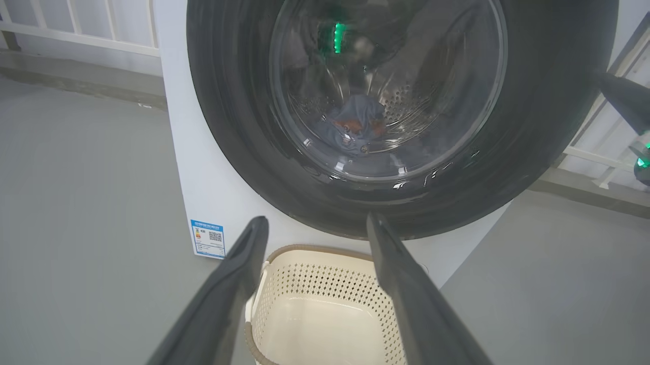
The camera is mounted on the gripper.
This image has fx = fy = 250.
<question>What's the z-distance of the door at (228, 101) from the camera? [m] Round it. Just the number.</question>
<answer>0.32</answer>
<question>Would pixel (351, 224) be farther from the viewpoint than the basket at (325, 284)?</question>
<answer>No</answer>
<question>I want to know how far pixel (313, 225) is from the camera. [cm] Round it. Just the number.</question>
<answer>41</answer>
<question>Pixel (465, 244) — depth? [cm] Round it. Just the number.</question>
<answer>48</answer>
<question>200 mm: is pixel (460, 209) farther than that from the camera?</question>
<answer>Yes</answer>
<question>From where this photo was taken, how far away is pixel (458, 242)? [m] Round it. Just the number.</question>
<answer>0.48</answer>
